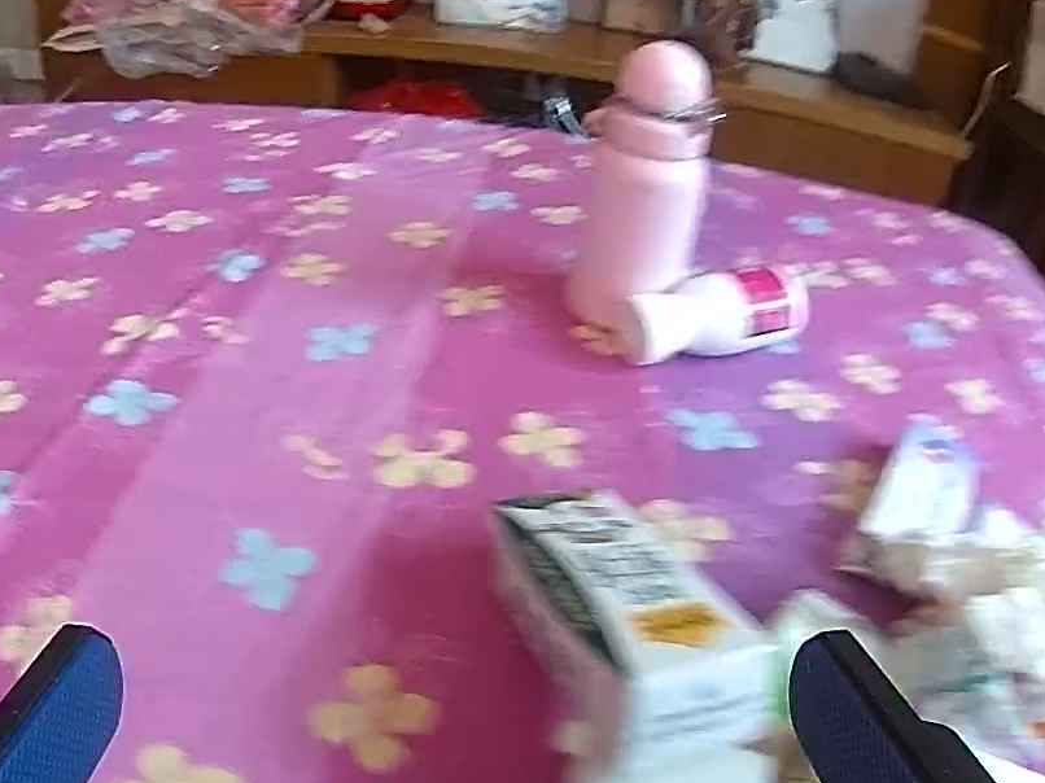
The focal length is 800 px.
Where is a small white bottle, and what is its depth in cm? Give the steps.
Pixel: (722, 314)
Edge pixels: (703, 273), (715, 355)
Size in the image = sqrt((715 - 703)^2 + (355 - 273)^2) = 83 px
Real size ≈ 4.7 cm
Depth = focal length * real size / size in the image = 800 * 4.7 / 83 = 45.3 cm
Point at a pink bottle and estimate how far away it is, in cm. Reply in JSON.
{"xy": [650, 132], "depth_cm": 39.8}
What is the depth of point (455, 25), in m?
1.43
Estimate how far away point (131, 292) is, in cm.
47.1
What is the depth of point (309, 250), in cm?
52.7
